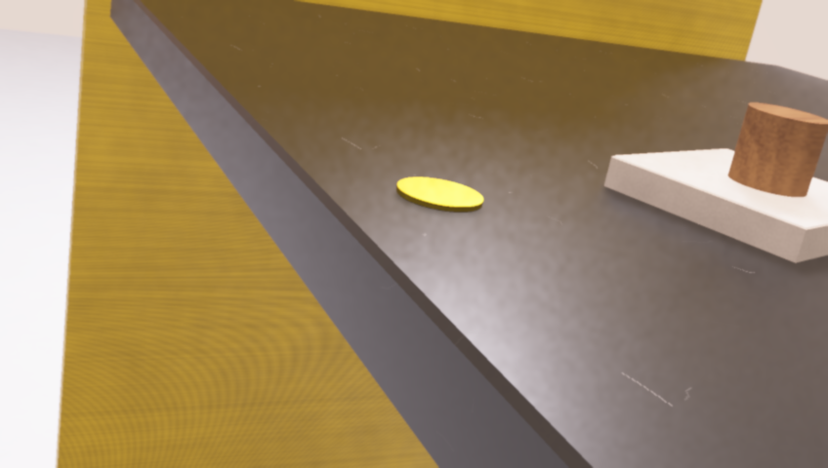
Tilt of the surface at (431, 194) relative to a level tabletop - 0 deg
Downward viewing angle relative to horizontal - 19 deg
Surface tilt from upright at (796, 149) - 0 deg
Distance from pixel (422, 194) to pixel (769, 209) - 4.3 inches
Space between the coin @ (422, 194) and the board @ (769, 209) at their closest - 2.5 inches
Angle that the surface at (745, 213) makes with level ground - 89 deg
